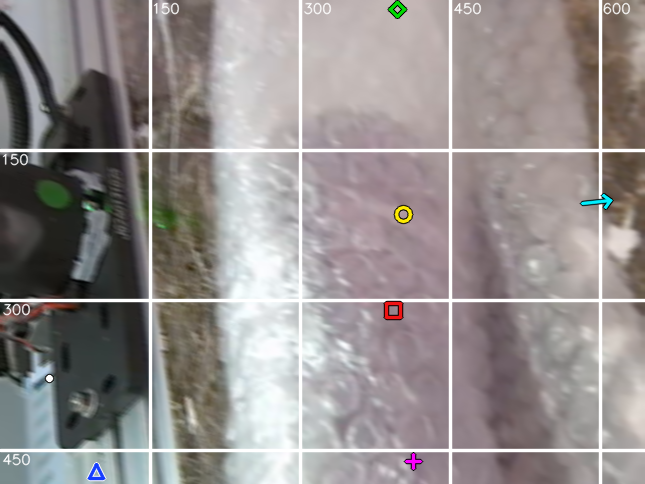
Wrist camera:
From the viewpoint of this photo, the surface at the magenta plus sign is 14.4 centimeters away.
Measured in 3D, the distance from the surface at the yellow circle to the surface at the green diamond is 5.8 centimeters.
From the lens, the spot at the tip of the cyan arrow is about 16.7 centimeters away.
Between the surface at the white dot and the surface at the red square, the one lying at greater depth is the surface at the white dot.
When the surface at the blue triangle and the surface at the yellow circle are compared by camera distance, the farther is the surface at the blue triangle.
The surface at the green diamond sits 18.9 centimeters from the camera.
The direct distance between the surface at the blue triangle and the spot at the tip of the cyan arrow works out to 27.9 centimeters.
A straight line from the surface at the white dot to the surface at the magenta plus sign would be 31.1 centimeters long.
